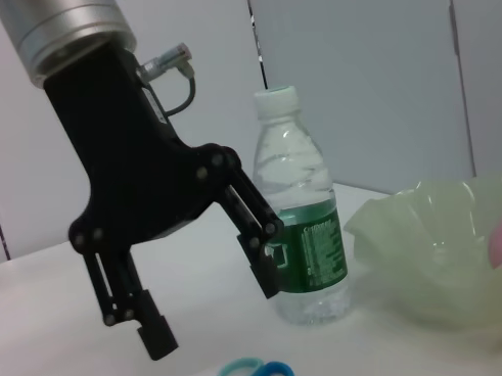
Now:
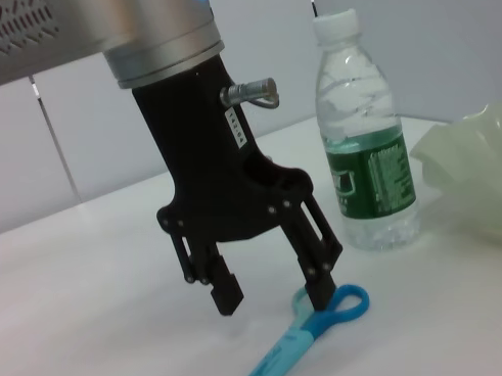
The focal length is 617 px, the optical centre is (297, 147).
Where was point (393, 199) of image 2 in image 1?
[324, 274]
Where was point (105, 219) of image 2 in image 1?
[32, 278]
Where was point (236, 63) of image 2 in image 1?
[182, 123]
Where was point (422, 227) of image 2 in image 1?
[352, 302]
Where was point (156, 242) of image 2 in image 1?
[83, 306]
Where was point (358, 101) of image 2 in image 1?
[294, 175]
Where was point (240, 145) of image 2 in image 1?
moved
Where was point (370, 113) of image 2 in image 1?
[306, 187]
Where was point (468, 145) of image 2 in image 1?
[401, 221]
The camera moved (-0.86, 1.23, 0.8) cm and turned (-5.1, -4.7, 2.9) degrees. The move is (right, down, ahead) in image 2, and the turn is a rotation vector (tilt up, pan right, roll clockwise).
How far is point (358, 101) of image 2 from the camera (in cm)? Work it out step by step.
Match in image 1: (294, 175)
Lens distortion: small
With the camera's turn undone = (294, 175) rotated by (5.1, 4.7, -2.9) degrees = (345, 119)
Shift in y = 119 - 101 = 18 px
Pixels from centre = 119 - 147 = -28 px
Depth = (focal length × move down - pixels from centre × move ahead) / shift = (617 × 1.23 - (-28) × 0.8) / 18 = (758.91 - (-22.4)) / 18 = 781.31 / 18 = 43.4 cm
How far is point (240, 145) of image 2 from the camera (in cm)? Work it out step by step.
Match in image 1: it moved, so can't triangulate
Depth by eye ≈ 31.4 cm
